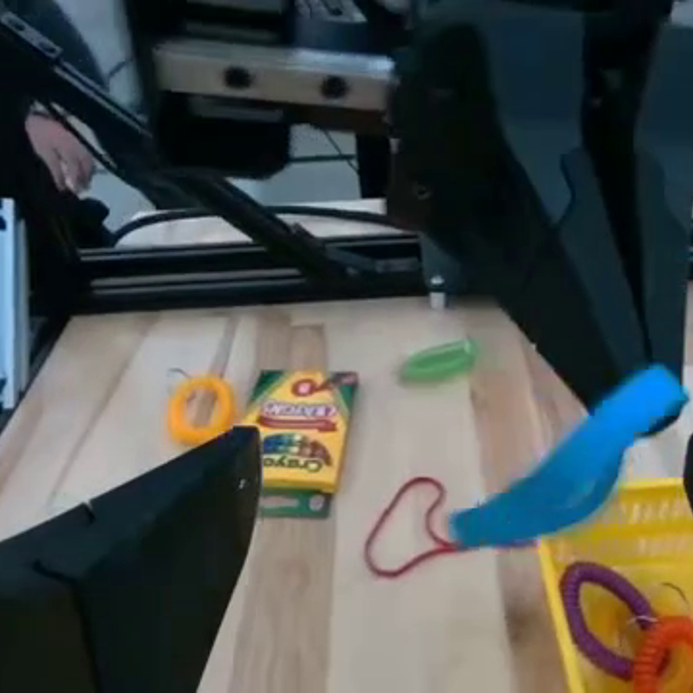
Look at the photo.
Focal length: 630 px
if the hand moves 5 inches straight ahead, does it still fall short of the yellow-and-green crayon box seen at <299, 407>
yes

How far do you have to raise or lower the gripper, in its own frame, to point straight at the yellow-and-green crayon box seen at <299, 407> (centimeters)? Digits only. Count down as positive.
12.6

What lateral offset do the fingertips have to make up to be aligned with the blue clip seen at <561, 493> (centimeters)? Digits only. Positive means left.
-1.3

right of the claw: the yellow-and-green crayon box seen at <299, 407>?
no

